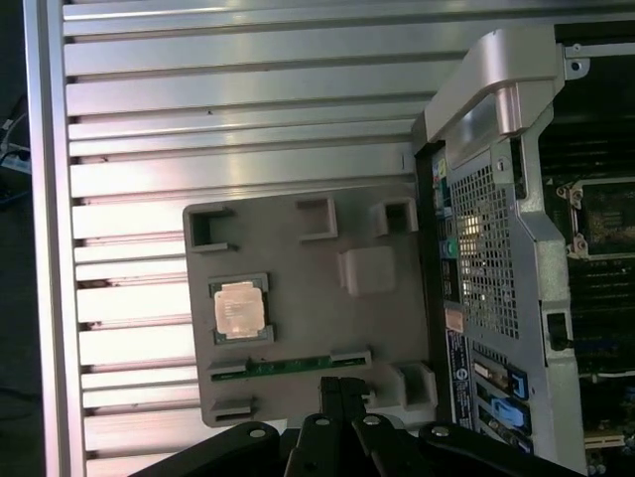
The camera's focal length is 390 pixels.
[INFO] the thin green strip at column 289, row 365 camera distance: 35.5 cm
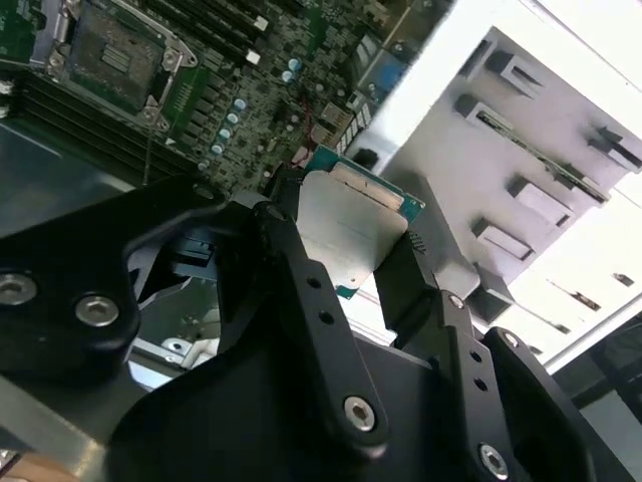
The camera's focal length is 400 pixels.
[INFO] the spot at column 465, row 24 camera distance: 13.8 cm
